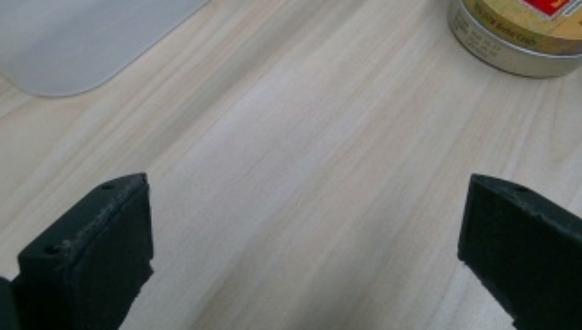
[INFO] Distance (the spot at 523,51, the spot at 105,159) (mm): 178
[INFO] Distance (the spot at 564,145, the spot at 566,193) (mm): 23
[INFO] Distance (the spot at 337,329, the spot at 550,237) (mm): 75
